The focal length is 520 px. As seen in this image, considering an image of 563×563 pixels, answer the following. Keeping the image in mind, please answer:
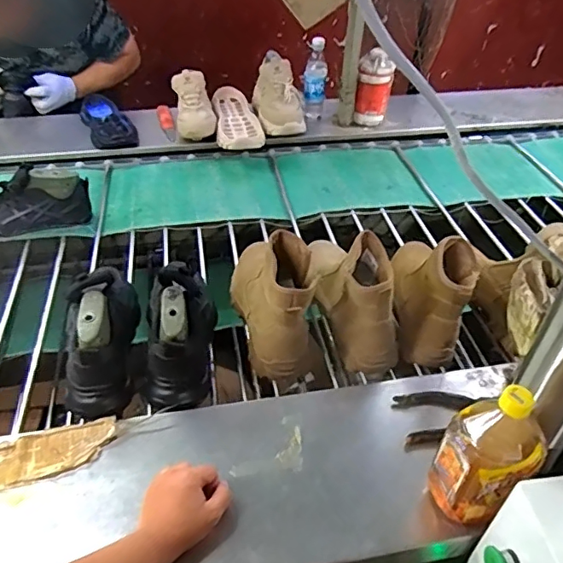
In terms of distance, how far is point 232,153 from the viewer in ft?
4.84

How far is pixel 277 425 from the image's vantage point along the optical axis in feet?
2.42

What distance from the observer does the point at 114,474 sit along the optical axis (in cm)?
68.2

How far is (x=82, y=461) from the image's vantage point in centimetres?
69.5

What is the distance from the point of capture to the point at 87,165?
1393 millimetres

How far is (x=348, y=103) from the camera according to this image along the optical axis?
5.000ft

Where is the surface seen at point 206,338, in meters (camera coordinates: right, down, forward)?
(-0.124, 0.093, 0.860)

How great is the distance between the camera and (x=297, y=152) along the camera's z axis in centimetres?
150.3

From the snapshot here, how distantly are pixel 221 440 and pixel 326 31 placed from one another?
1.21 metres

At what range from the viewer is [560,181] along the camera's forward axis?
1447 mm

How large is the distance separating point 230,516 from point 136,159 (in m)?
1.07

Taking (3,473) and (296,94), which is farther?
(296,94)

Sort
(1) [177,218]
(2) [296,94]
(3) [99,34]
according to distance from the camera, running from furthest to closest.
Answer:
1. (3) [99,34]
2. (2) [296,94]
3. (1) [177,218]

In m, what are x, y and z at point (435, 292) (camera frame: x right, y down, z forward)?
(0.239, 0.017, 0.810)

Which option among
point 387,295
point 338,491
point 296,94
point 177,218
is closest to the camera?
point 338,491

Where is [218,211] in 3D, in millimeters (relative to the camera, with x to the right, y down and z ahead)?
(-150, -166, 1249)

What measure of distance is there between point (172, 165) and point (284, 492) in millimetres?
1025

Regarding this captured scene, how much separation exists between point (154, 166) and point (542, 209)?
1024 millimetres

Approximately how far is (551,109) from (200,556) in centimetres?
175.1

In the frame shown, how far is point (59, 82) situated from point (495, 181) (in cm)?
138.3

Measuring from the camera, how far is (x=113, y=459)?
2.290ft

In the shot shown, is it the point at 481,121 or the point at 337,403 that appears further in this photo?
the point at 481,121

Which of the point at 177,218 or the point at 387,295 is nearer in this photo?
the point at 387,295
